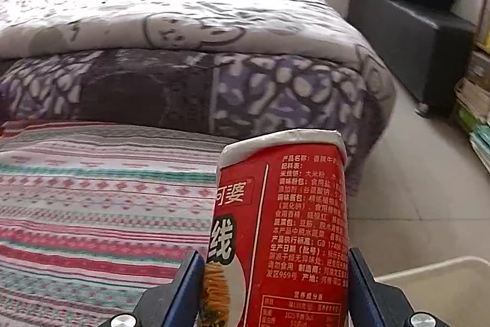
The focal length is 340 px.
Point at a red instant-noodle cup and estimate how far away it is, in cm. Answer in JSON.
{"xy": [280, 268], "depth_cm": 9.8}
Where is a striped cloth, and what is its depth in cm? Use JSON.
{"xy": [35, 250], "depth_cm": 32.4}
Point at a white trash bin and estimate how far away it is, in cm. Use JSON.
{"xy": [454, 294], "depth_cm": 37.0}
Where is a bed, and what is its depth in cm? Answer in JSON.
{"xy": [144, 49], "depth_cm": 60.6}
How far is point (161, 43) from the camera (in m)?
0.60
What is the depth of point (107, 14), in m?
0.62
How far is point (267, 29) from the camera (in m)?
0.61
